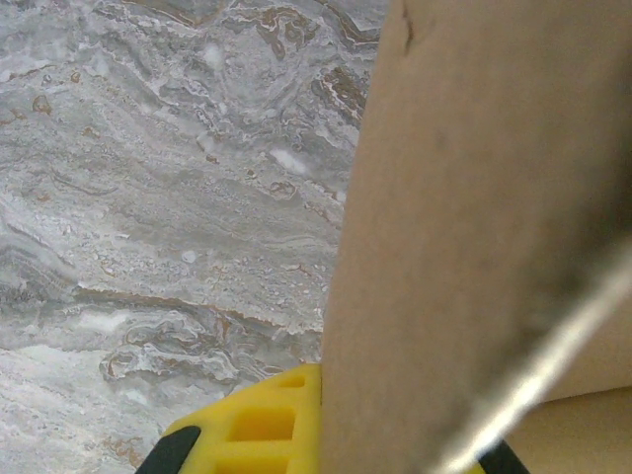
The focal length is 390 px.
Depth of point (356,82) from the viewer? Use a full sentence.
Measured from the camera, point (356,82) is 34.7 cm away.

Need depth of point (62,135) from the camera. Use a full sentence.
The depth of point (62,135) is 30.6 cm.

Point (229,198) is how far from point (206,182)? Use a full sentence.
A straight line from point (206,182) to point (229,198) would be 2.3 cm long.

